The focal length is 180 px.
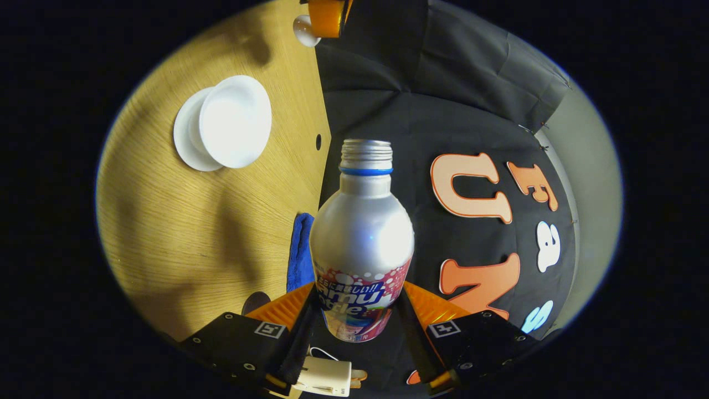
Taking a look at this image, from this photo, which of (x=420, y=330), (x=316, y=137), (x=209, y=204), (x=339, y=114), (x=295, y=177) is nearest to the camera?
(x=420, y=330)

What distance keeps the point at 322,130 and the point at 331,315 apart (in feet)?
2.06

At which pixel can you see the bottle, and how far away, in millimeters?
(363,233), 84 millimeters

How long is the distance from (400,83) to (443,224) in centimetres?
69.5

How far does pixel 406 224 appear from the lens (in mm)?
96

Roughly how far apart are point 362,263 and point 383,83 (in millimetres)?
829

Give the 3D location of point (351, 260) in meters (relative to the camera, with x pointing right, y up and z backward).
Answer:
(-0.002, -0.031, -0.083)

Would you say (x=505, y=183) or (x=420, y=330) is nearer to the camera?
(x=420, y=330)

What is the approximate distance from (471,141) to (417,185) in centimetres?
37.1

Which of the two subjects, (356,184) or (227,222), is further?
(227,222)

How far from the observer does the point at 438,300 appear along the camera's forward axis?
98 millimetres

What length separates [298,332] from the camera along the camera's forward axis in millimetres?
69

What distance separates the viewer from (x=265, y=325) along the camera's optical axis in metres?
0.06

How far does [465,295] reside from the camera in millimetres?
379

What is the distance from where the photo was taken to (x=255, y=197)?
0.903 ft

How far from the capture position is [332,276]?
0.09 m

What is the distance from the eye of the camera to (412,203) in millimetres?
527

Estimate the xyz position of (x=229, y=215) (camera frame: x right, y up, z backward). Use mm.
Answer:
(-183, -18, -209)
